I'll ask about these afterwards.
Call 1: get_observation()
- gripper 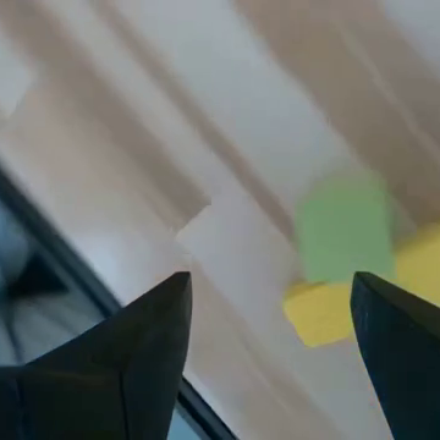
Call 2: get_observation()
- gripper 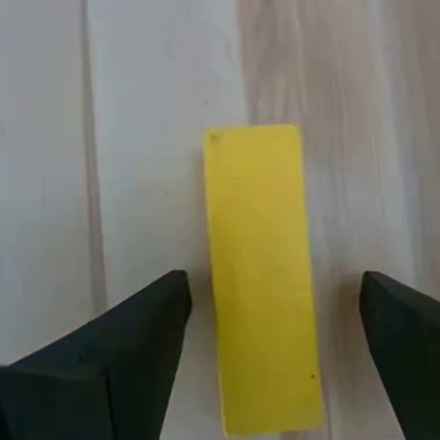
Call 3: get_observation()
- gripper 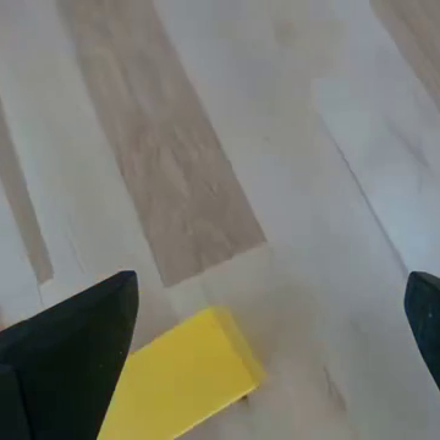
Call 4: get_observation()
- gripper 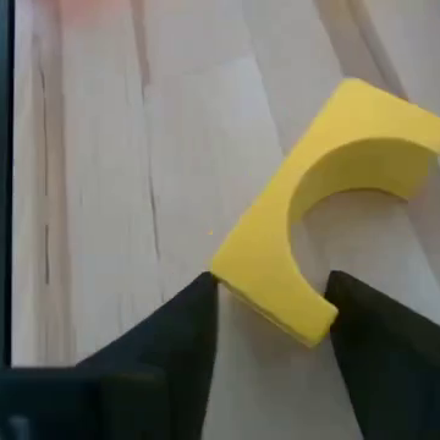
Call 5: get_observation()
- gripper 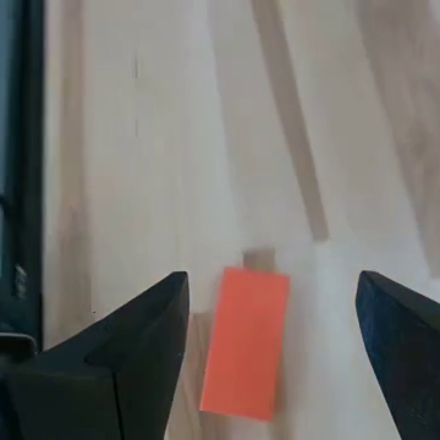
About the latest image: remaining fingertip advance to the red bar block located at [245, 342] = 42mm
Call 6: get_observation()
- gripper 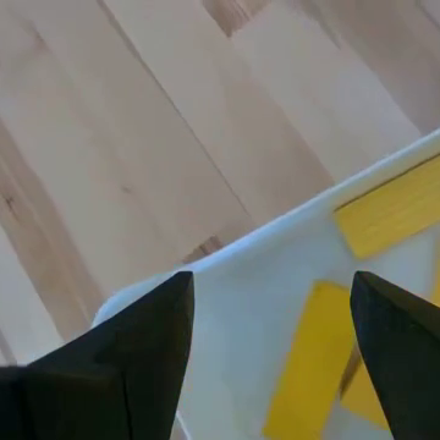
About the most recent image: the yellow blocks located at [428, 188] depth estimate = 172mm
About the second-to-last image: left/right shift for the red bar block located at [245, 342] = 7mm to the left
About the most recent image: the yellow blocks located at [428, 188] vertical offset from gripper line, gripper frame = 9mm up
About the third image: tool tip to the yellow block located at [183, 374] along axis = 19mm
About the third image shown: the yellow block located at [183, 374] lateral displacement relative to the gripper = 30mm to the left
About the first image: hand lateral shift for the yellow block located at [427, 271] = 56mm to the right
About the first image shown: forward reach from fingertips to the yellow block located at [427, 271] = 28mm
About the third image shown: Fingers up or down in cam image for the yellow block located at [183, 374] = down
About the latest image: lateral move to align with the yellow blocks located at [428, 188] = 73mm to the right
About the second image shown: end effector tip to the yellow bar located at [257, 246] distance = 21mm
